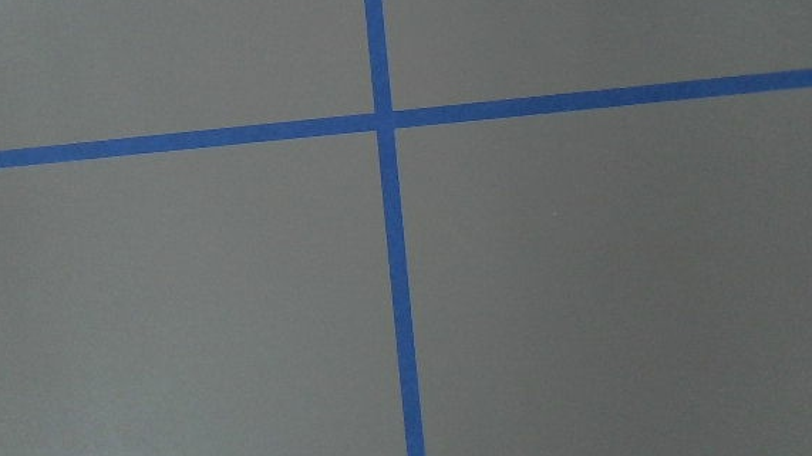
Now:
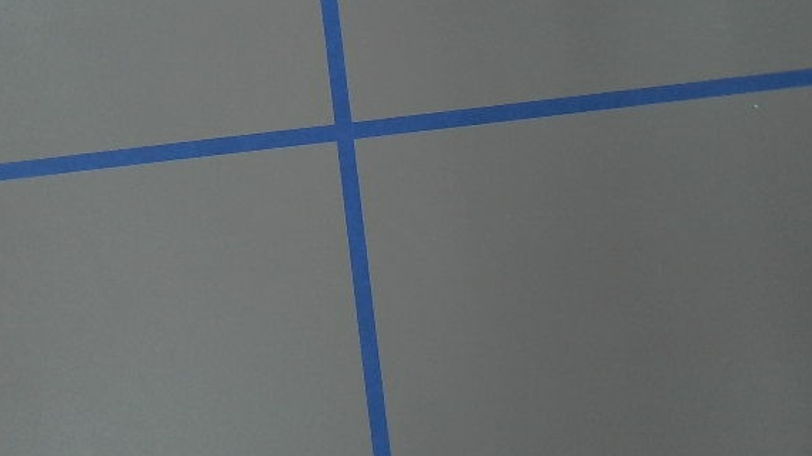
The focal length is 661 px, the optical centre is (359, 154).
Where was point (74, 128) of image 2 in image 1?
[106, 112]
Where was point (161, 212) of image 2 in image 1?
[194, 200]
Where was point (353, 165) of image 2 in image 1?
[393, 156]
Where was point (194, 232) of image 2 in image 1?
[227, 221]
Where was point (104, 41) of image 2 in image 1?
[137, 23]
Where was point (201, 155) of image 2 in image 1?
[235, 142]
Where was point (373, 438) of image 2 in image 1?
[408, 437]
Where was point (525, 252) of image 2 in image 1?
[572, 251]
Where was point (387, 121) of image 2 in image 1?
[429, 110]
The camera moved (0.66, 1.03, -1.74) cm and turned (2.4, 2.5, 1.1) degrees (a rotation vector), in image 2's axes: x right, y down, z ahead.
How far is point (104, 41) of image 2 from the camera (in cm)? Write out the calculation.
Match in image 1: (137, 23)
Lens distortion: small
Without the rotation = (137, 23) rotated by (-2.4, -2.5, -1.1) degrees = (104, 54)
Parallax in y = 54 − 41 = 13 px
Pixels from centre = 54 − 154 = -100 px
Depth = (focal length × move down − pixels from centre × move ahead) / parallax = (661 × 1.03 − (-100) × (-1.74)) / 13 = (680.83 − 174) / 13 = 506.83 / 13 = 39.0 cm
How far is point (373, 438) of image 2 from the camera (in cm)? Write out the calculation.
Match in image 1: (408, 437)
Lens distortion: small
Without the rotation = (408, 437) rotated by (-2.4, -2.5, -1.1) degrees = (386, 469)
Parallax in y = 469 − 438 = 31 px
Pixels from centre = 469 − 154 = 315 px
Depth = (focal length × move down − pixels from centre × move ahead) / parallax = (661 × 1.03 − 315 × (-1.74)) / 31 = (680.83 − (-548.1)) / 31 = 1228.93 / 31 = 39.6 cm
